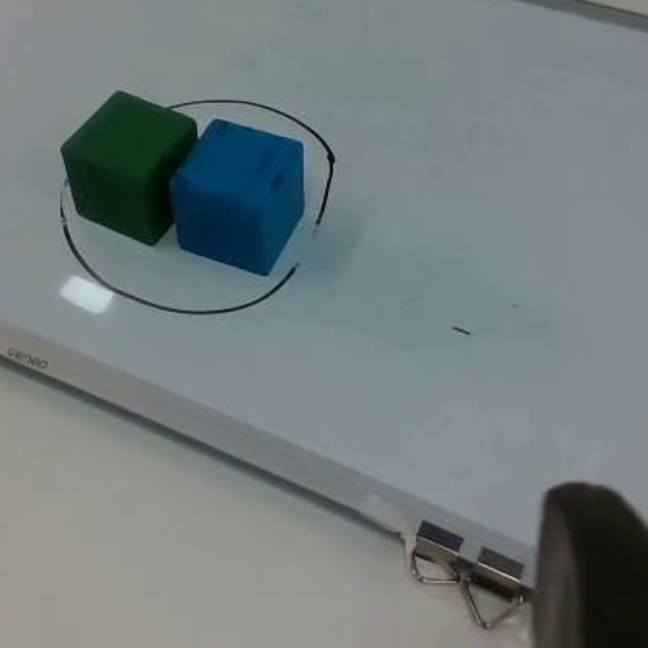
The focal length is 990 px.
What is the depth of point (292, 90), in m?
0.59
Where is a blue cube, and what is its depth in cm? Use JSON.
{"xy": [239, 186], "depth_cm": 46.1}
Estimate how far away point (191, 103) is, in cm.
58.1
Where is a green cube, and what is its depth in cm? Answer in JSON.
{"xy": [123, 157], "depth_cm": 47.7}
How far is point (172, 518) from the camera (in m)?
0.42
